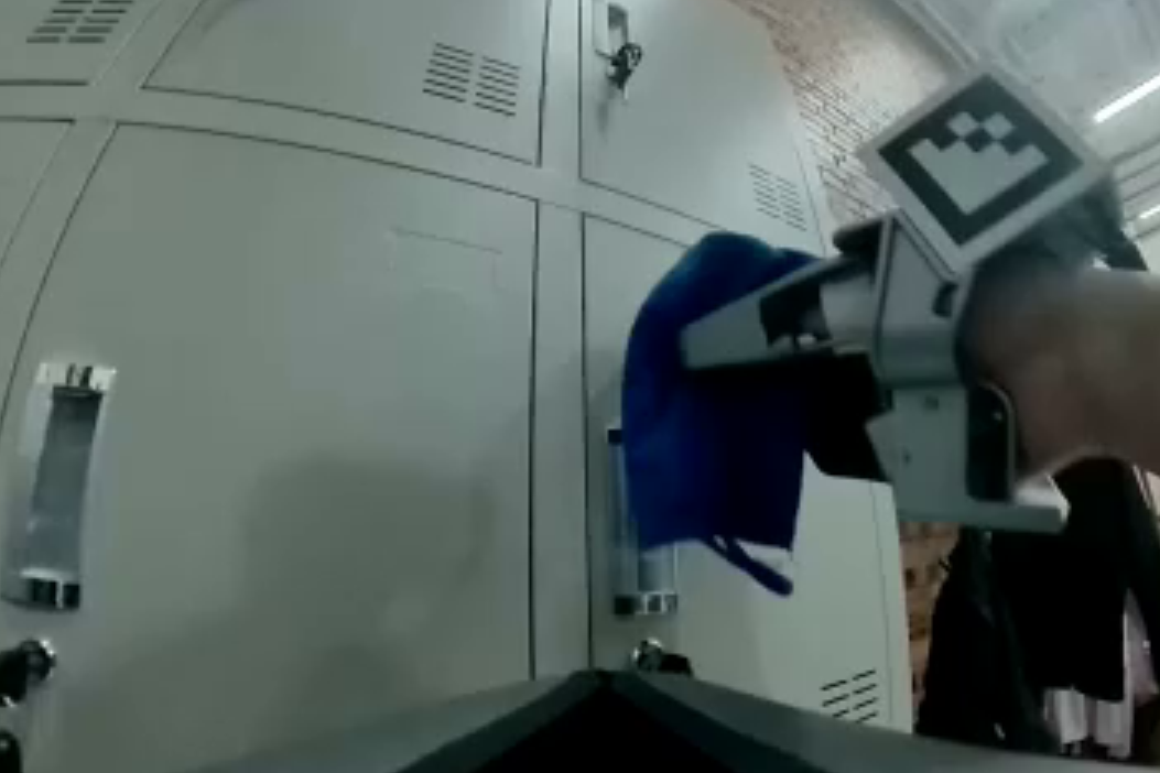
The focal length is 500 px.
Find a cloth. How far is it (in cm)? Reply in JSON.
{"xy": [715, 444], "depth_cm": 22.9}
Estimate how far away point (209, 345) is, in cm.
19.4
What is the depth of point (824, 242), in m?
0.458
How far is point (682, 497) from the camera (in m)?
0.227
